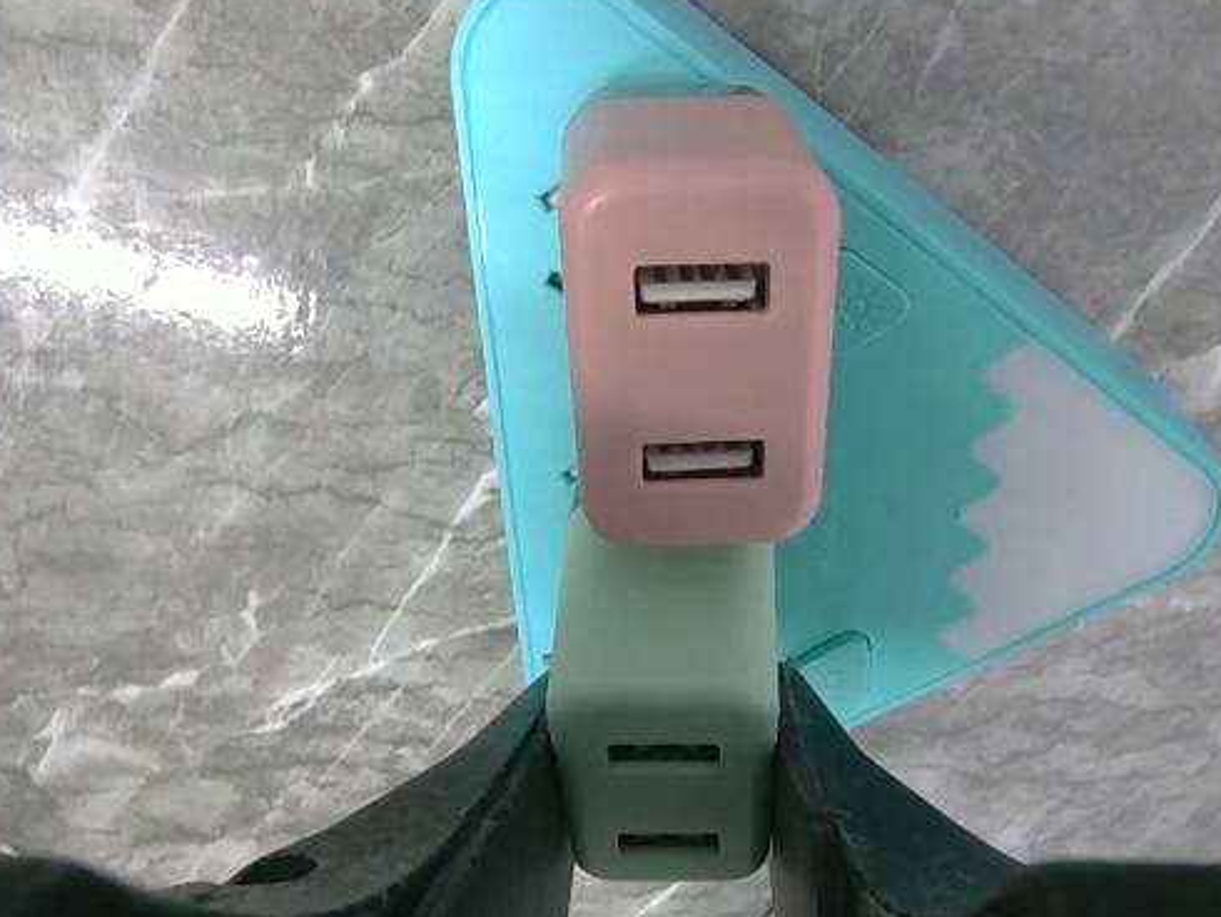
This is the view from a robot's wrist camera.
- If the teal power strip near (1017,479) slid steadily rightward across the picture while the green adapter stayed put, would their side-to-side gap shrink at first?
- no
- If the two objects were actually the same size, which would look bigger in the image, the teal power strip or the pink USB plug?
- the pink USB plug
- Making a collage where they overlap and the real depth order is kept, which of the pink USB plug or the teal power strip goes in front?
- the pink USB plug
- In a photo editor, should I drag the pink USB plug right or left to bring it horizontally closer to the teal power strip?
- right
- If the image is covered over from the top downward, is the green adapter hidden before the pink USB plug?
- no
